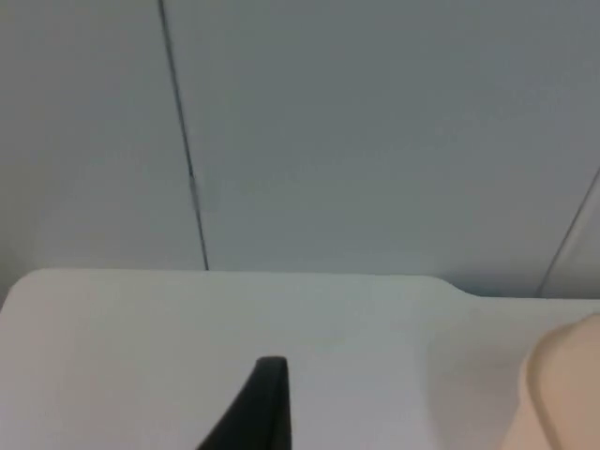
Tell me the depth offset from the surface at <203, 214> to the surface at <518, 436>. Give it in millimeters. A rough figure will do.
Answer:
Around -143 millimetres
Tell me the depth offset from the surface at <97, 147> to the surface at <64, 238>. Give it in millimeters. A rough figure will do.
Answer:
Around 94 millimetres
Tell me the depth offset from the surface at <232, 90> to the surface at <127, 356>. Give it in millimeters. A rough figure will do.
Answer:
Around 93 millimetres
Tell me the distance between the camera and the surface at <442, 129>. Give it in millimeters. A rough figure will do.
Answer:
Around 517 millimetres
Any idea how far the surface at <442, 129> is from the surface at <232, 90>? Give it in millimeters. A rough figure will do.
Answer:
Around 190 millimetres
